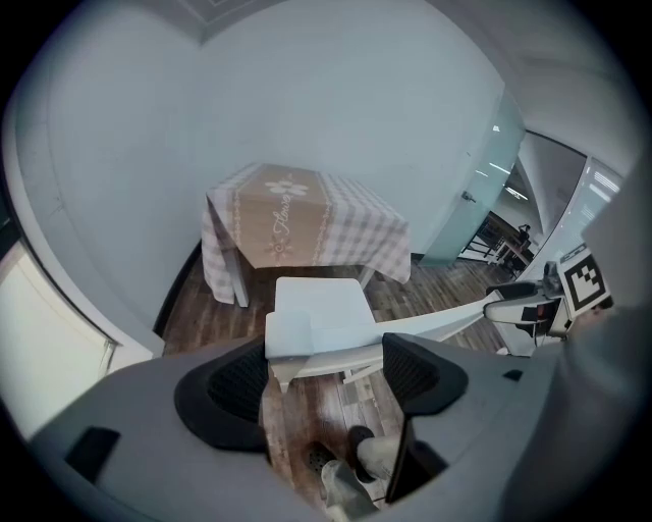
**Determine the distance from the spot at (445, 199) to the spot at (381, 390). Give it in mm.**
1838 mm.

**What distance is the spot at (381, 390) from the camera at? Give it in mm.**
706 mm.

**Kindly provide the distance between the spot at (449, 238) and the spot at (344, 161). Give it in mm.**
1558 mm.

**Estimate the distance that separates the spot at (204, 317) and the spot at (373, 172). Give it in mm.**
1558 mm.

